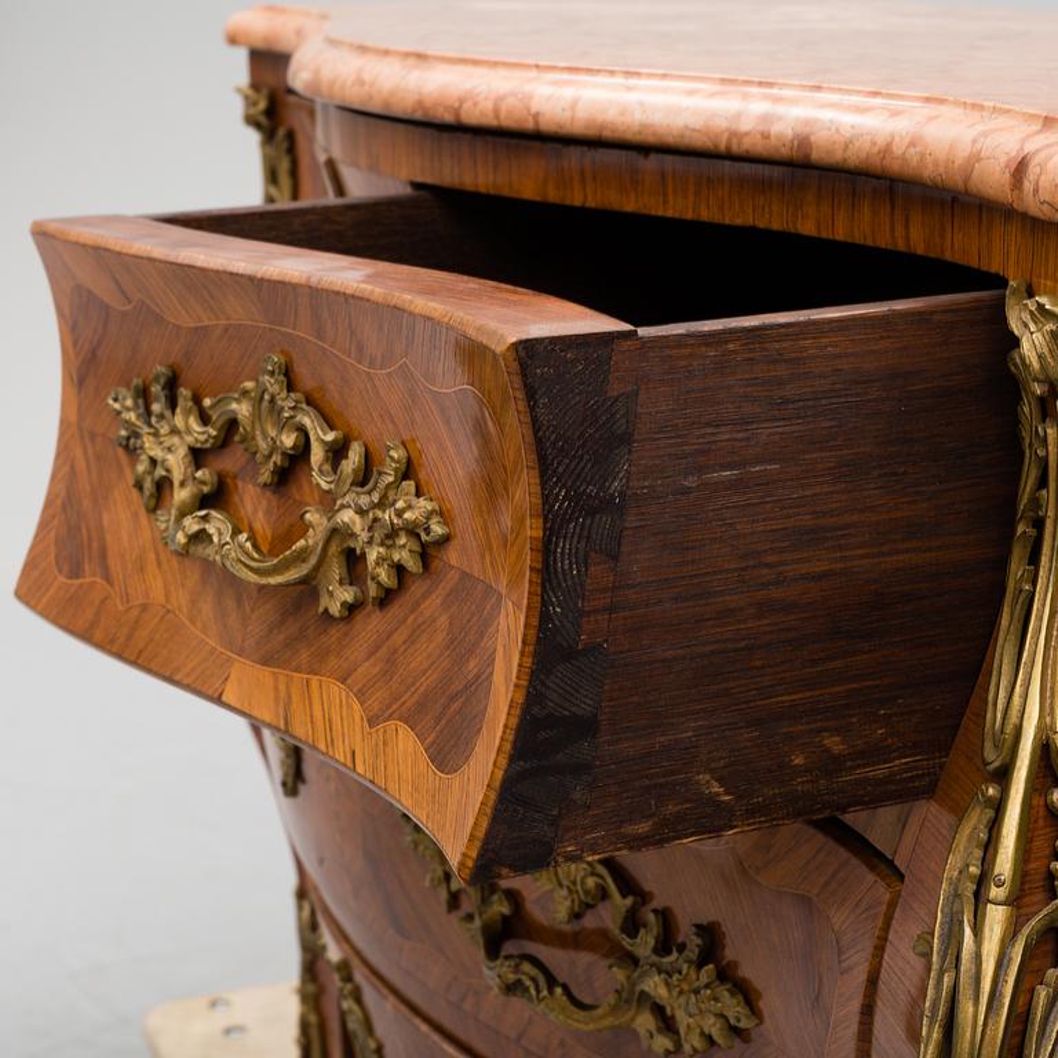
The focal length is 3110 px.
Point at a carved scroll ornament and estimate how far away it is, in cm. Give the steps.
Position in the image: (642, 971)
Edges: (408, 839), (750, 1027)
Size in the image = √((750 − 408)² + (1027 − 839)²) = 390 px
Actual size ≈ 18.1 cm
Distance = focal length × actual size / size in the image = 3110 × 18.1 / 390 = 144.3 cm
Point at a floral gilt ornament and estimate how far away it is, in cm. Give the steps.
Position in the image: (273, 445)
Edges: (108, 401), (422, 558)
Size in the image = √((422 − 108)² + (558 − 401)²) = 351 px
Actual size ≈ 15.2 cm
Distance = focal length × actual size / size in the image = 3110 × 15.2 / 351 = 134.7 cm
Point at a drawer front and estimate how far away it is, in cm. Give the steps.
Position in the image: (367, 389)
Edges: (102, 223), (488, 774)
Size in the image = √((488 − 102)² + (774 − 223)²) = 673 px
Actual size ≈ 28.7 cm
Distance = focal length × actual size / size in the image = 3110 × 28.7 / 673 = 132.6 cm
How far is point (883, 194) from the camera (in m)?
1.252
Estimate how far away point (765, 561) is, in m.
1.208
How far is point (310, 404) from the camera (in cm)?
133.3
